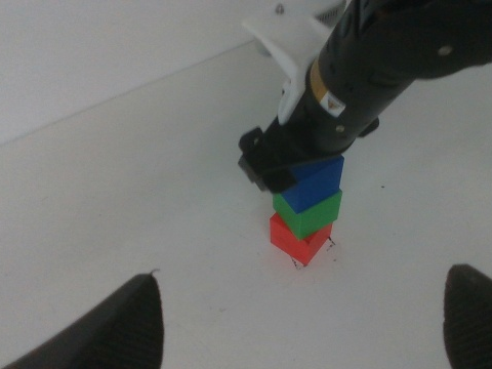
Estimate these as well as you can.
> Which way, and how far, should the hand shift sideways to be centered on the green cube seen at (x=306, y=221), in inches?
right 0.6
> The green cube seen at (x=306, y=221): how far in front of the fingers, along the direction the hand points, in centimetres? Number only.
31.5
